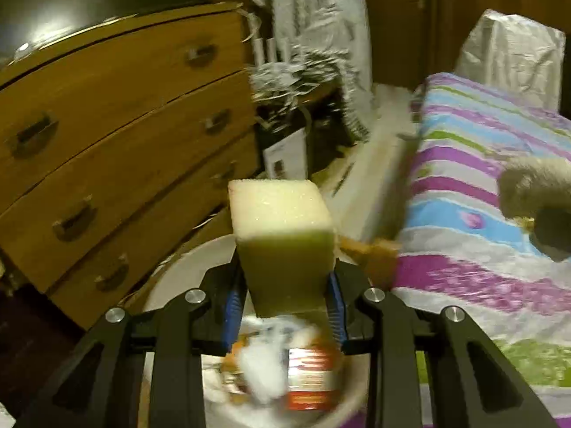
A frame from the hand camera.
* **farther one between the pale yellow sponge block and the striped cover:** The striped cover.
* **the pale yellow sponge block grasp width:** 3.1 centimetres.
* **the pale yellow sponge block at 282,220 → the striped cover at 477,125 length:** 79.6 centimetres.
